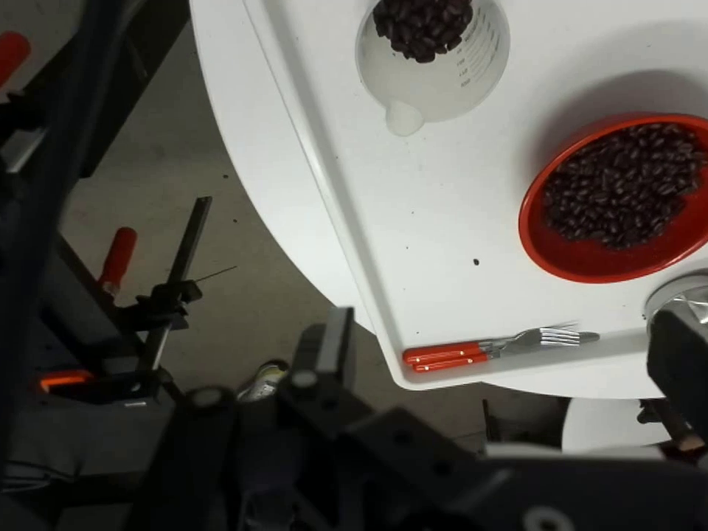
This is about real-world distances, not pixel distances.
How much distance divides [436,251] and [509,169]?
0.341ft

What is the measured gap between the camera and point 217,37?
371 mm

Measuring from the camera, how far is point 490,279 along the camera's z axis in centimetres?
52.4

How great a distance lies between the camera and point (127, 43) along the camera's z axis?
0.640 m

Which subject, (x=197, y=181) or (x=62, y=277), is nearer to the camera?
(x=62, y=277)

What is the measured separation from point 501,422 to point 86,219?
5.585ft

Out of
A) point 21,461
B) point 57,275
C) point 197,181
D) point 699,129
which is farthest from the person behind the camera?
point 197,181

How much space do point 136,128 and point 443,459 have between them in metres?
1.335

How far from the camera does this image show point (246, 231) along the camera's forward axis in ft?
4.816

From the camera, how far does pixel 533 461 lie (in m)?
0.092

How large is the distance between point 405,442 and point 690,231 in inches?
16.26

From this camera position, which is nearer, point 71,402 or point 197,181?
point 71,402

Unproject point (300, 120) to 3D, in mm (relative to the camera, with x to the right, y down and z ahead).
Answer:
(-37, -102, 386)

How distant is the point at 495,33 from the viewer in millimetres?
339

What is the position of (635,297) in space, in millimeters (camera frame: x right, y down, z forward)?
(293, 33, 542)

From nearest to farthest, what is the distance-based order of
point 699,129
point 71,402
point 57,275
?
point 699,129
point 57,275
point 71,402

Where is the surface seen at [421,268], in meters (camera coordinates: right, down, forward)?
(0.065, 0.003, 0.514)

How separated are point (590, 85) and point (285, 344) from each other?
1.503 m

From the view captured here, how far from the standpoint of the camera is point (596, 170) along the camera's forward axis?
0.399m

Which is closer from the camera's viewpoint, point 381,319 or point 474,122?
point 474,122

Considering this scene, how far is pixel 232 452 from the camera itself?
0.096 metres

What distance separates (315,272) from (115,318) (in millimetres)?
175

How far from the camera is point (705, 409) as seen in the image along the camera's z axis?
12.7 cm
